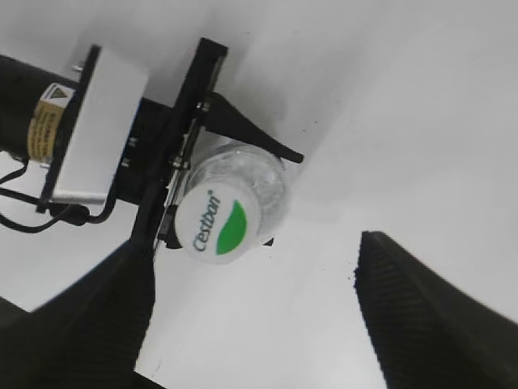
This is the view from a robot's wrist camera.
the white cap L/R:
left
